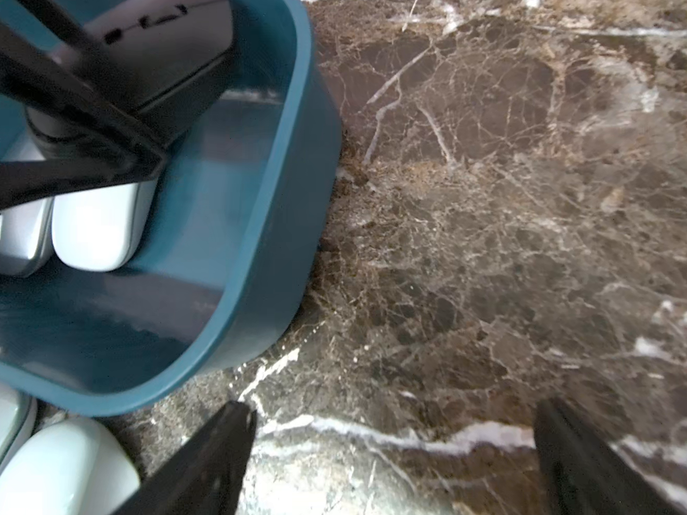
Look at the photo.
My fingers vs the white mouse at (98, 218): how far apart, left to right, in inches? Something like 6 inches to the left.
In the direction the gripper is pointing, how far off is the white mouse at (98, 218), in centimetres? The white mouse at (98, 218): 11 centimetres.
